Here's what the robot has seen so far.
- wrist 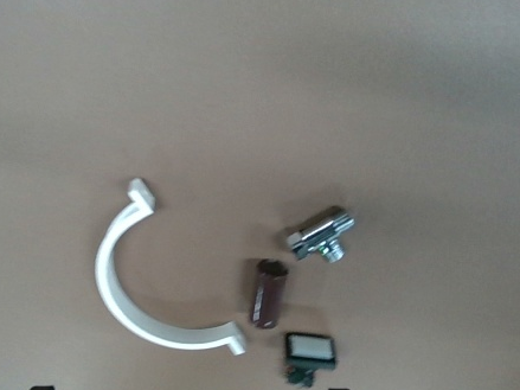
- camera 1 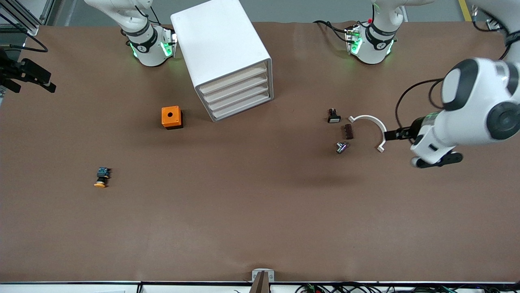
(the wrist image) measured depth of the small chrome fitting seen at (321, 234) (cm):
40.0
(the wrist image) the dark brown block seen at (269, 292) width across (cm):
2.7
